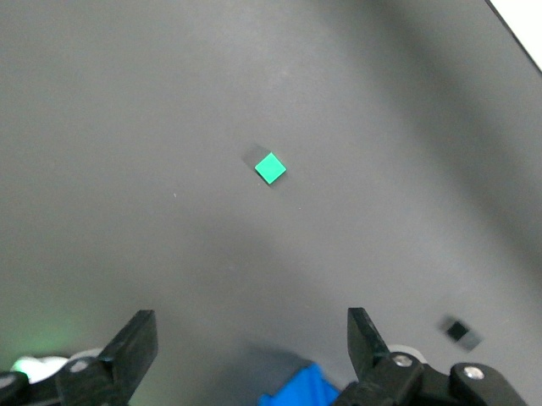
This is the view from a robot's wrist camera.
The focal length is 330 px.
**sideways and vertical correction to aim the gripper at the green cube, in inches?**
Just 0.1 inches right and 3.6 inches up.

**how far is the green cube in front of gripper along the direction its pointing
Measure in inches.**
Roughly 14.4 inches ahead of the tips.

